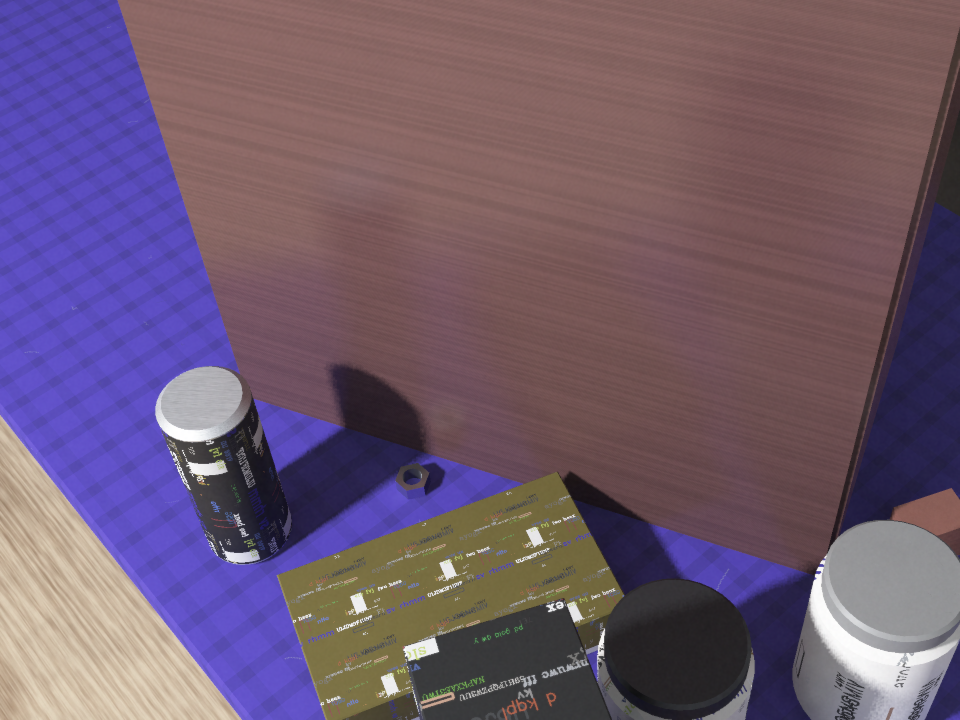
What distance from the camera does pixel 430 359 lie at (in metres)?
0.76

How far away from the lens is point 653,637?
2.100 ft

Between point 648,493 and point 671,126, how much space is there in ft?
0.92

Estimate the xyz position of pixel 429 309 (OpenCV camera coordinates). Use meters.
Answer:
(-0.028, -0.028, 0.726)

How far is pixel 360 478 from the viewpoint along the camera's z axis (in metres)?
0.83

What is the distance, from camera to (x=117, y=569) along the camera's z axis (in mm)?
1657

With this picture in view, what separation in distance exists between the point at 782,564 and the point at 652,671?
0.17 meters

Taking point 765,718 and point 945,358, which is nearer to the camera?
point 765,718

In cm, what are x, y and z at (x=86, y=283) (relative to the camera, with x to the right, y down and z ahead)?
(-29.4, -5.7, 96.5)

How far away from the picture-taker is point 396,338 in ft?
2.49

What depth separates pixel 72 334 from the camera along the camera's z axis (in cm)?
93.2

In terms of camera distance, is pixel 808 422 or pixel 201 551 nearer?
pixel 808 422

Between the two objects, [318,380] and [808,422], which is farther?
[318,380]

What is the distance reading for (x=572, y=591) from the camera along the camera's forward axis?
724 millimetres

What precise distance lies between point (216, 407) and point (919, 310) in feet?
1.60

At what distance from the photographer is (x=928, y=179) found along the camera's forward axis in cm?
52.9

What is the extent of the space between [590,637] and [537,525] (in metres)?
0.07

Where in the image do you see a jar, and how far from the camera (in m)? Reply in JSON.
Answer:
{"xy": [879, 625], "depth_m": 0.611}

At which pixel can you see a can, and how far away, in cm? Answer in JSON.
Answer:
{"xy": [225, 463], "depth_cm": 71.4}
